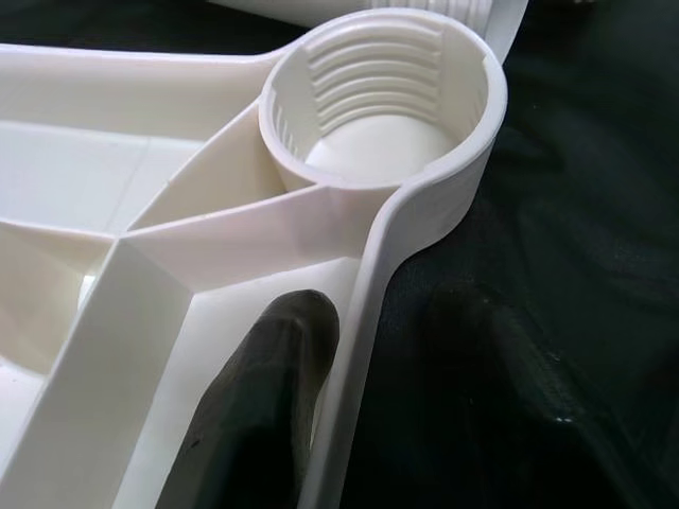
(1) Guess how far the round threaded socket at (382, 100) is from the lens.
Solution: 0.132 metres.
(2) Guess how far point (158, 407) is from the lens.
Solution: 0.117 metres.
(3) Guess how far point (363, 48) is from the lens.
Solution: 0.122 metres.
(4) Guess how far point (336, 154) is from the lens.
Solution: 0.131 metres.
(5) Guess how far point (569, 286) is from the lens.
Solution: 0.109 metres.
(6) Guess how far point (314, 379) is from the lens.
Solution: 0.071 metres.
